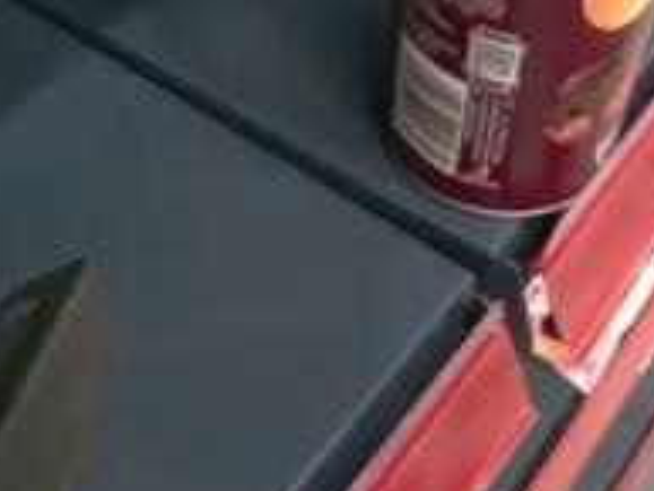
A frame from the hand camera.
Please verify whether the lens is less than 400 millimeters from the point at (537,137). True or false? True
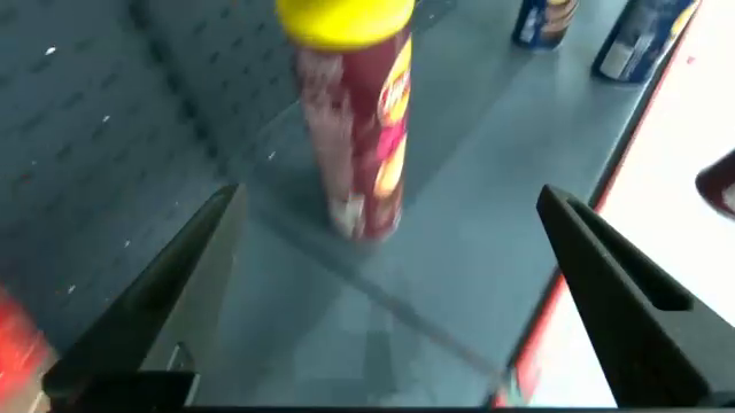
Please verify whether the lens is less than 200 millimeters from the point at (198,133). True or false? False
